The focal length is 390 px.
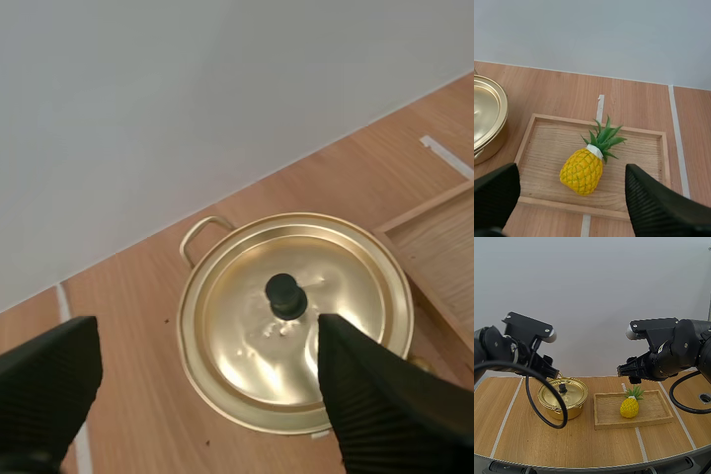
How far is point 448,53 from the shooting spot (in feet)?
1.420

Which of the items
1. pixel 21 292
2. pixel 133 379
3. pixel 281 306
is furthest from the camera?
pixel 21 292

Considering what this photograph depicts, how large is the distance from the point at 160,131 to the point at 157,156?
0.028 metres

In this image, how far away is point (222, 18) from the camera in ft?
1.028

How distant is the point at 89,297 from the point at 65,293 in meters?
0.035

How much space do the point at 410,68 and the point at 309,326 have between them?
1.103ft

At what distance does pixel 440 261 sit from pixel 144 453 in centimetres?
30.2

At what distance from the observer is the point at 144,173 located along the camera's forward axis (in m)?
0.395

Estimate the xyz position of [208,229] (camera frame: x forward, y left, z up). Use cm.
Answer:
(44.1, 3.3, 0.9)

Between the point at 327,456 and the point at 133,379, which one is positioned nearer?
the point at 327,456

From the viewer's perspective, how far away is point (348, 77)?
0.404m

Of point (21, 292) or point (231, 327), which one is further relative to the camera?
point (21, 292)

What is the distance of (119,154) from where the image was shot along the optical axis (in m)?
0.367

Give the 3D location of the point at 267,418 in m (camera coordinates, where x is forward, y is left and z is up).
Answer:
(0.239, -0.020, -0.114)

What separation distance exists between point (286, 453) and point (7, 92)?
0.346 metres

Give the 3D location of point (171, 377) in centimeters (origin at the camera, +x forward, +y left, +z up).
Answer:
(35.1, 5.9, -12.8)

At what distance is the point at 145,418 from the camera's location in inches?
13.21

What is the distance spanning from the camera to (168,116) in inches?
14.10

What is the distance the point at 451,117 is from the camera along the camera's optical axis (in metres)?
0.435

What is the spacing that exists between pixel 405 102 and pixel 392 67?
6.1 centimetres

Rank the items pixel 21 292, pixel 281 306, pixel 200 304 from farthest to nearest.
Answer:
pixel 21 292 > pixel 200 304 > pixel 281 306

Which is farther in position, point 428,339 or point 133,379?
point 133,379

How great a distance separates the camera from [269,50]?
13.74 inches
